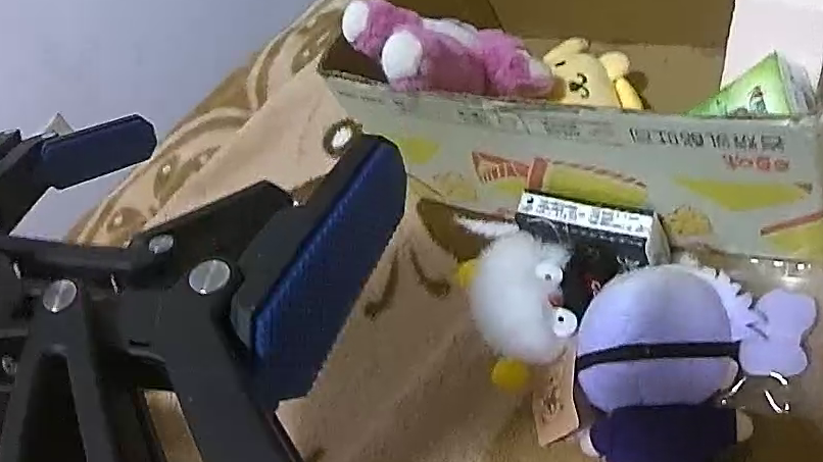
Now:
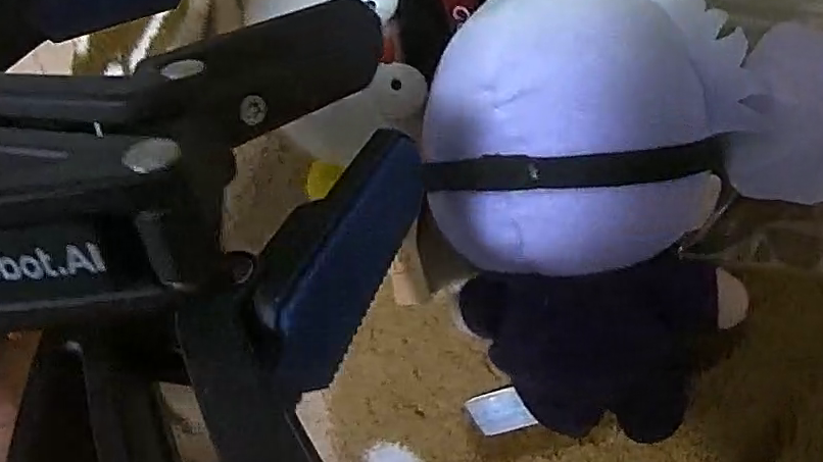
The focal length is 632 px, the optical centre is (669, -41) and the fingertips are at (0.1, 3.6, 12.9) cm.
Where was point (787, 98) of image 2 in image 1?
[773, 324]
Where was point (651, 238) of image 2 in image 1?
[700, 390]
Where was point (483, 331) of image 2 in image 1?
[603, 446]
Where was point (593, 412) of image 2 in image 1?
out of view
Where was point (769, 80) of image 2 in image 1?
[764, 315]
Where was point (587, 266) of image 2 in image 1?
[666, 401]
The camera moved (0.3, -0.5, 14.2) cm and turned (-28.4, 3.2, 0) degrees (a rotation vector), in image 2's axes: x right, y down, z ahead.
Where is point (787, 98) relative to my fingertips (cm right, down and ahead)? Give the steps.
Match in image 1: (773, 324)
Lens distortion: too large to triangulate
Depth ≈ 13.5 cm
Right of the camera = (x − centre x) × depth ÷ focal length = (787 − 669) × 13.5 ÷ 632 = 2.5 cm
Down from the camera = (y − centre y) × depth ÷ focal length = (98 − (-41)) × 13.5 ÷ 632 = 3.0 cm
Offset = (right, down, depth) − fingertips = (2.5, 3.0, 13.5) − (0.1, 3.6, 12.9) = (2.4, -0.6, 0.6) cm
Would closing now pinch that exact spot? maybe
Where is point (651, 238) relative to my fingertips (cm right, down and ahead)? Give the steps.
Match in image 1: (700, 390)
Lens distortion: too large to triangulate
Depth ≈ 11.4 cm
Right of the camera ≈ -0.3 cm
Down from the camera ≈ 5.4 cm
Offset = (right, down, depth) − fingertips = (-0.3, 5.4, 11.4) − (0.1, 3.6, 12.9) = (-0.4, 1.8, -1.5) cm
Would closing now pinch that exact spot? maybe
